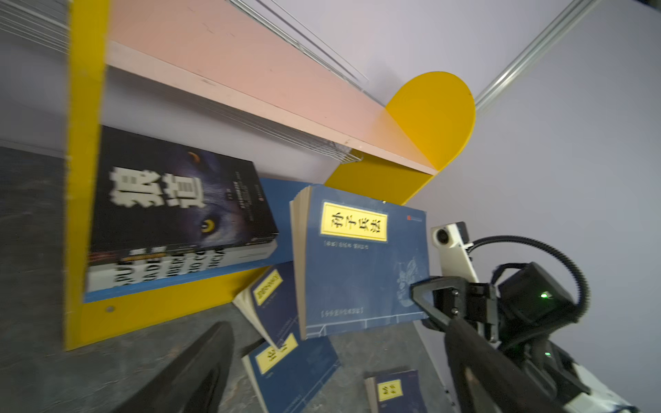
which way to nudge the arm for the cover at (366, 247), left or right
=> right
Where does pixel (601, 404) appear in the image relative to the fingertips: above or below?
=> below
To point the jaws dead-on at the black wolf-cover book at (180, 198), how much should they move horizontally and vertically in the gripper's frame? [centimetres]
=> left by 19.4 / down by 4.0
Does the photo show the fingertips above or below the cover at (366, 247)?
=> below
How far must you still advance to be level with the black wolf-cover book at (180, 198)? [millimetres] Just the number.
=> 209
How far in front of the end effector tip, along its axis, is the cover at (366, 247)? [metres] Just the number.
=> 0.150
